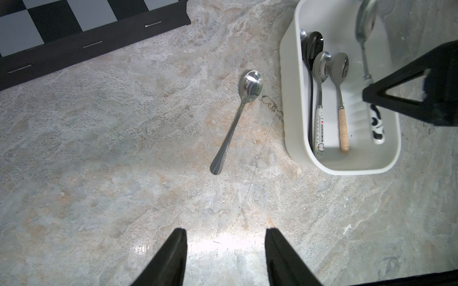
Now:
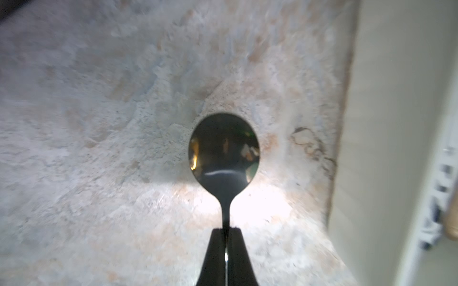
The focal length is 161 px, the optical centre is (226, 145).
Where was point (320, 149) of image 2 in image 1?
[274, 106]
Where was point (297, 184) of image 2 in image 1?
[266, 123]
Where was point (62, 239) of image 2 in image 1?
[133, 152]
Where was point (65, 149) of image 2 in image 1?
[150, 97]
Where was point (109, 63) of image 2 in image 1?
[180, 62]
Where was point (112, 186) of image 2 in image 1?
[172, 118]
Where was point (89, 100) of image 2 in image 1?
[168, 75]
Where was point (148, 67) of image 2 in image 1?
[197, 65]
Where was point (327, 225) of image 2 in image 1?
[285, 146]
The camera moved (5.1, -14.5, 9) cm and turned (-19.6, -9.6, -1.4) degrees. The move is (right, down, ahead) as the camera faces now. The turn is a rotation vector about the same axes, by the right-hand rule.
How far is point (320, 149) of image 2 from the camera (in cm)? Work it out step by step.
Same point in image 1: (274, 106)
Lens distortion: small
With the camera's turn undone = (274, 106) rotated by (19.6, 9.6, 1.4) degrees = (319, 35)
Shift in y = 35 − 149 = -114 px
Pixels from centre = 35 − 145 = -110 px
Depth = (focal length × move down − pixels from centre × move ahead) / shift = (161 × (-14.5) − (-110) × 9) / (-114) = (-2334.5 − (-990)) / (-114) = -1344.5 / (-114) = 11.8 cm
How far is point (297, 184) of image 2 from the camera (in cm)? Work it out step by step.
Same point in image 1: (266, 123)
Lens distortion: small
With the camera's turn undone = (266, 123) rotated by (19.6, 9.6, 1.4) degrees = (305, 60)
Shift in y = 60 − 184 = -124 px
Pixels from centre = 60 − 145 = -85 px
Depth = (focal length × move down − pixels from centre × move ahead) / shift = (161 × (-14.5) − (-85) × 9) / (-124) = (-2334.5 − (-765)) / (-124) = -1569.5 / (-124) = 12.7 cm
